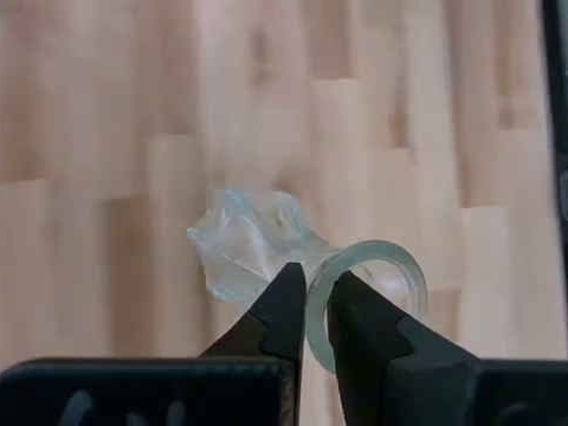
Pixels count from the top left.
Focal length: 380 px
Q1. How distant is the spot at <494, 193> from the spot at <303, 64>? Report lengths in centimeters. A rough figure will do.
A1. The distance is about 21 centimeters.

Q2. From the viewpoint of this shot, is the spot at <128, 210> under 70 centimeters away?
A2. yes

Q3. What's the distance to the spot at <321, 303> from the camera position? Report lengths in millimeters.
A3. 100 millimeters, roughly.

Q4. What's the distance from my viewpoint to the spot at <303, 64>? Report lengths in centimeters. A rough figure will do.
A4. 33 centimeters, roughly.

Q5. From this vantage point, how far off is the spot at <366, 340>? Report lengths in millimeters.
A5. Estimated at 66 millimeters.

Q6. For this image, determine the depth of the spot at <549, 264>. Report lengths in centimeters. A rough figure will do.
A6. Its depth is about 35 centimeters.

